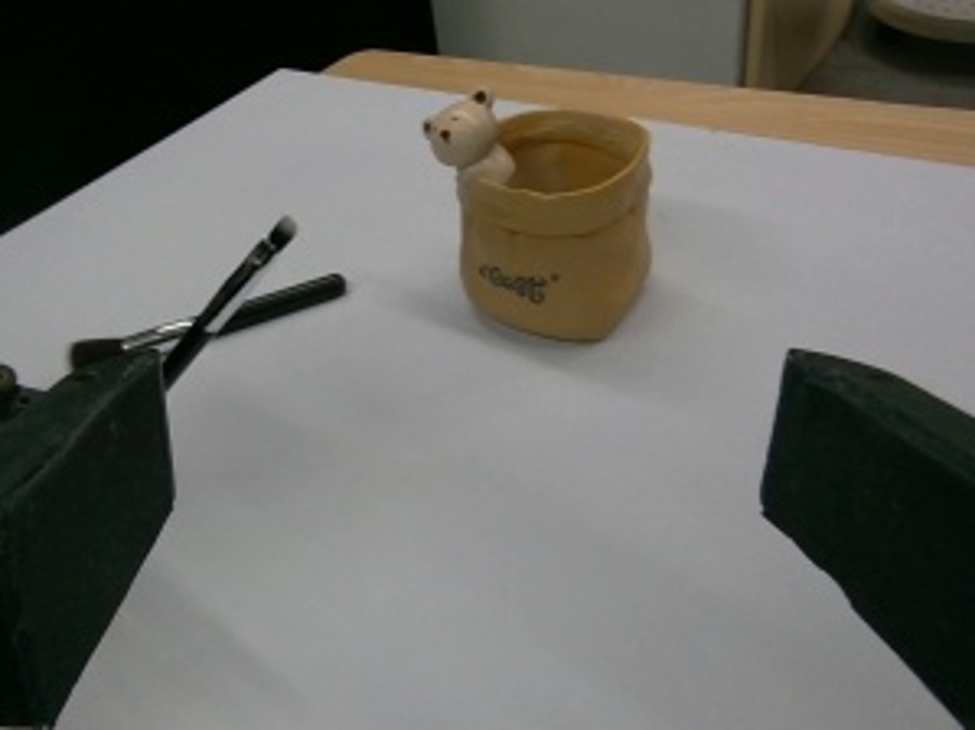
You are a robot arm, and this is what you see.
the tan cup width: 2.8 inches
